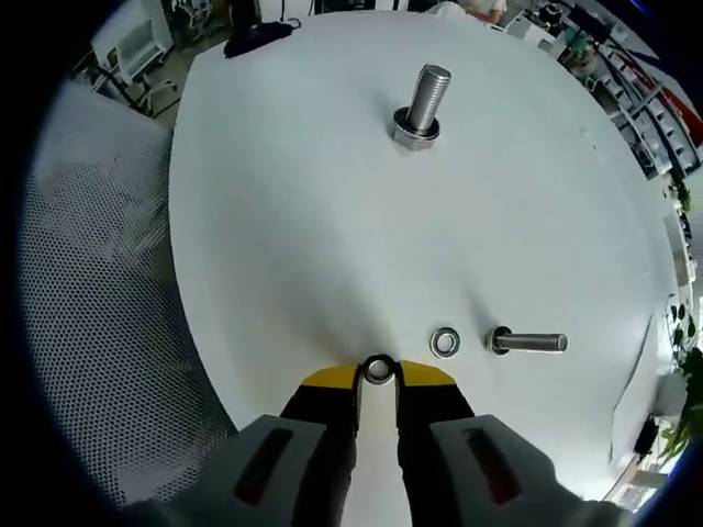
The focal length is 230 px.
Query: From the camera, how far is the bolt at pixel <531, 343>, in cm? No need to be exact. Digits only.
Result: 10
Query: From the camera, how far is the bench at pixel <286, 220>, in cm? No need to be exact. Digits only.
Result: 14
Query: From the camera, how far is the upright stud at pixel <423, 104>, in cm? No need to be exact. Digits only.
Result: 13
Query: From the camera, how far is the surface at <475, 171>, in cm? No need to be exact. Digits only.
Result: 16
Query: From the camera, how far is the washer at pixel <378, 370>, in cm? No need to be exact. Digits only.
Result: 12
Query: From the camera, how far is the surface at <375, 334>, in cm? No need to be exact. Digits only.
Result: 13
